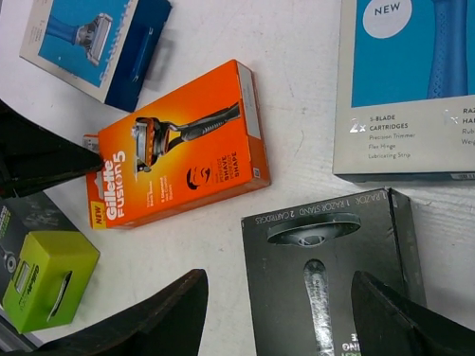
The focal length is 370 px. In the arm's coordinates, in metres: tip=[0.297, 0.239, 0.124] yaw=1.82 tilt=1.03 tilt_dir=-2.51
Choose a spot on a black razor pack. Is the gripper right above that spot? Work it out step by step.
Black razor pack: pixel (329, 322)
Where the gripper would land: (335, 265)
Offset right in the picture ≈ -0.004 m
Offset up in the picture ≈ -0.032 m
Picture right, in the arm's axes = (cos(yaw), sin(yaw)) = (cos(1.82), sin(1.82)) = (-0.247, 0.969)
Picture up, in the arm's axes = (-sin(yaw), cos(yaw)) = (-0.969, -0.247)
Move = offset right × picture right + offset up × picture up = -0.004 × (-0.247, 0.969) + (-0.032) × (-0.969, -0.247) = (0.032, 0.004) m
Target = tip + move = (0.297, 0.239) + (0.032, 0.004) = (0.329, 0.243) m
Length of the move = √(0.032² + 0.004²) = 0.032 m
Lined up (within 0.02 m)? 0.032 ≥ 0.02, so no
